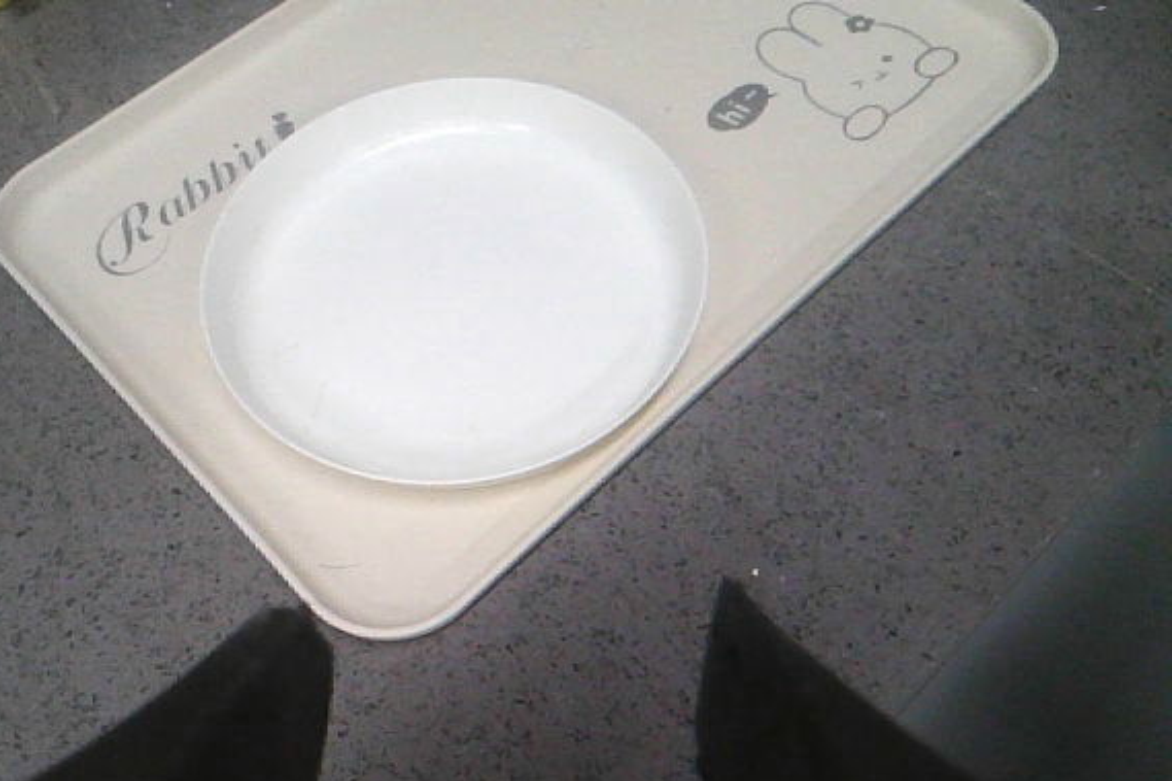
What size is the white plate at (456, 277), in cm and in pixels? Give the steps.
Actual size ≈ 18.3 cm
Edge pixels: (202, 281), (705, 281)
Apparent size = 705 - 202 = 503 px
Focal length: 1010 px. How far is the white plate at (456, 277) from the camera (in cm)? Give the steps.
Depth = focal length × actual size / apparent size = 1010 × 18.3 / 503 = 36.7 cm
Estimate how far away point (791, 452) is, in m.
0.344
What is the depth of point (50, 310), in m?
0.378
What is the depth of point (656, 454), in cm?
34.7
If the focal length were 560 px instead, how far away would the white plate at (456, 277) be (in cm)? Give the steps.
Depth = focal length × actual size / apparent size = 560 × 18.3 / 503 = 20.4 cm
